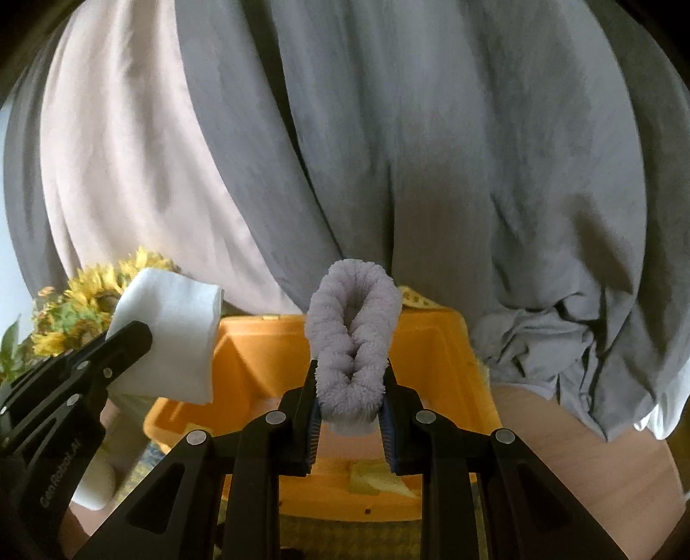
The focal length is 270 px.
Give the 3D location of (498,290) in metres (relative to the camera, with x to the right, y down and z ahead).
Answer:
(0.231, -0.010, 0.365)

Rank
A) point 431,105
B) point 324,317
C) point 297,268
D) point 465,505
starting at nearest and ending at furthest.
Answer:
point 465,505 < point 324,317 < point 431,105 < point 297,268

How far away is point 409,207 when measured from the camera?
25.4 centimetres

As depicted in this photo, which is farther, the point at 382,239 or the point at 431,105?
the point at 382,239

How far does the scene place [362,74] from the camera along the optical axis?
0.203 metres

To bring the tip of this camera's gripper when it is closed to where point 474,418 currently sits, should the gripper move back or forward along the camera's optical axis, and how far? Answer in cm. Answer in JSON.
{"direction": "forward", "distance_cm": 3.5}

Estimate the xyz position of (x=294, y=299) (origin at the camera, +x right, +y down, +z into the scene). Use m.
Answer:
(-0.088, 0.004, 0.431)

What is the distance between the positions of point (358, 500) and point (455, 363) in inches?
6.57

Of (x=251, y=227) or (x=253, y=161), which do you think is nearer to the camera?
(x=253, y=161)

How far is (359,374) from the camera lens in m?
0.093

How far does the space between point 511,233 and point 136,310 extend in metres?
0.383

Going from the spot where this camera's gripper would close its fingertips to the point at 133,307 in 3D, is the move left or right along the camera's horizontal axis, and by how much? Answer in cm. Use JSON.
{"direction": "left", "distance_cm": 11.9}

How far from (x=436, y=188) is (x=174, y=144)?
0.364 m

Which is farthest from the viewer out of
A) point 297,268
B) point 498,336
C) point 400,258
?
point 498,336

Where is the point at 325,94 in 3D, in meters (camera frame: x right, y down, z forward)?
(-0.022, -0.197, 0.204)

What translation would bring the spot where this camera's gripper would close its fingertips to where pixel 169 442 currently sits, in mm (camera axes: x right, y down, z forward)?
(-145, 81, 24)

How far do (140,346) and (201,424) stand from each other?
17.5cm

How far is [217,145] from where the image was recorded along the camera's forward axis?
0.253m

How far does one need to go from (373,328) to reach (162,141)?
397 millimetres

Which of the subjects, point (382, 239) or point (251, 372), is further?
point (251, 372)

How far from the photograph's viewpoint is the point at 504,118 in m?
0.212

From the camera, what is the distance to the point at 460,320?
0.868ft

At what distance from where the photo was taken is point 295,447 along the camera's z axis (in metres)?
0.065

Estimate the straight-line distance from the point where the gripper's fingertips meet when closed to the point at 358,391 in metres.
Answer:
0.041

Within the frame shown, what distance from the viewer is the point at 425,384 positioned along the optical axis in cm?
32.1

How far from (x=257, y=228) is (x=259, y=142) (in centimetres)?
10.9

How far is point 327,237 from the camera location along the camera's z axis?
0.953ft
